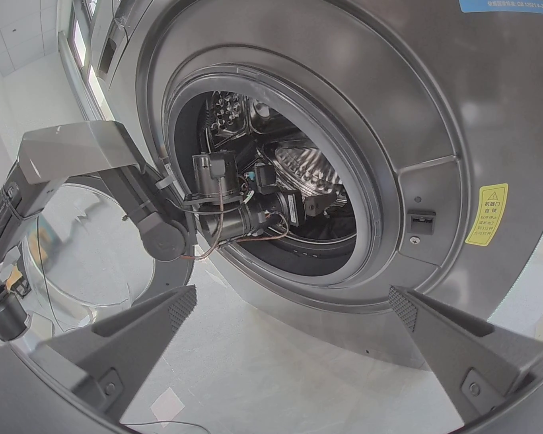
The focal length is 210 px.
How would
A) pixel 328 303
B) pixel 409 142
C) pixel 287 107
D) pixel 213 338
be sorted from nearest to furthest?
1. pixel 409 142
2. pixel 287 107
3. pixel 328 303
4. pixel 213 338

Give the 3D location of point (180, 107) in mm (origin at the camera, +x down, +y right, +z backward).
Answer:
(-125, -111, -212)

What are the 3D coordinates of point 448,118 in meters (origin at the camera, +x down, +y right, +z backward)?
(-0.050, 0.096, -0.080)

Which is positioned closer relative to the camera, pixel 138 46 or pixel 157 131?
pixel 138 46

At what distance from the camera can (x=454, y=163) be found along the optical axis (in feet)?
0.306

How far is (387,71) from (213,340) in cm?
77.7

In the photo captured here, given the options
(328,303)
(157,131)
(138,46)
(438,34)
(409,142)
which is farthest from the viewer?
(328,303)

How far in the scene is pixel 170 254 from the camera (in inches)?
10.10

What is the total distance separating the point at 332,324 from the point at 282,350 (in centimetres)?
24.8

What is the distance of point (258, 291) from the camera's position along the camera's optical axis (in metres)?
0.491

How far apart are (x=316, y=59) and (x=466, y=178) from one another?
0.121 m

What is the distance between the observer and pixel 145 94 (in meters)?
0.237

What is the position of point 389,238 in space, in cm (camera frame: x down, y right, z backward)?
(2.2, 10.5, -17.1)

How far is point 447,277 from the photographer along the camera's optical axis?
149mm

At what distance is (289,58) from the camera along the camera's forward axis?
0.114 metres

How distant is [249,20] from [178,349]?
33.99 inches

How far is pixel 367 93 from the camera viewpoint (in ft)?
0.335

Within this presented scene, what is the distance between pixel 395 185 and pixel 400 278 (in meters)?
0.116

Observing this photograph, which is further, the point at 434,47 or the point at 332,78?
the point at 332,78

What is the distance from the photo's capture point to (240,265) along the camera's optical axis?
1.484ft

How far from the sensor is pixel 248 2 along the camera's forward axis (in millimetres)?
92

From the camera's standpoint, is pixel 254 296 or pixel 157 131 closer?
pixel 157 131

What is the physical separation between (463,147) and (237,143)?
0.519 metres
